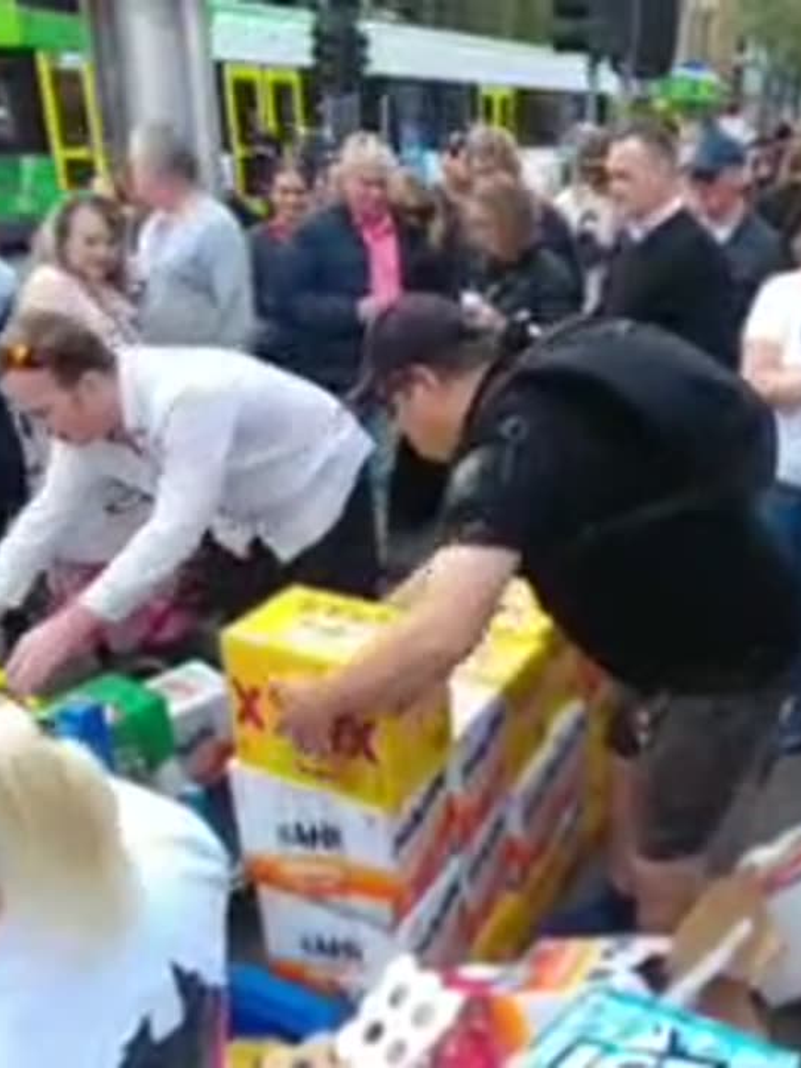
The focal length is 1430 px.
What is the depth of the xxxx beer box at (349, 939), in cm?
263.5
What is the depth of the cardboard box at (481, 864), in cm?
286.1
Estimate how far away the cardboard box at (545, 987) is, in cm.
221.3
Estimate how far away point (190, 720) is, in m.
3.008
